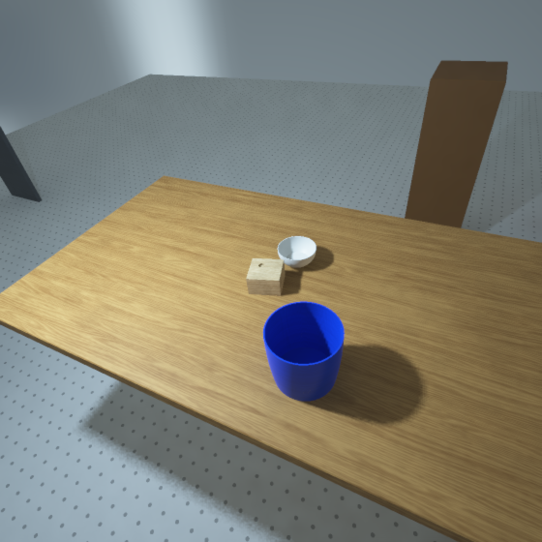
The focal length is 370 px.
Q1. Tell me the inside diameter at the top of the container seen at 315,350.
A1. 0.13m

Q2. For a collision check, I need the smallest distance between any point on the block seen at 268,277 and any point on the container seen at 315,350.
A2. 0.14m

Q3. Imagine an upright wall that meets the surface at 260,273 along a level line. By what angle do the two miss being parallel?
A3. 90°

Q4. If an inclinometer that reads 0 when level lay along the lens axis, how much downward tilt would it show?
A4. 41°

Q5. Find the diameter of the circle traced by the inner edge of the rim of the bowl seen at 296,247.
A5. 0.09m

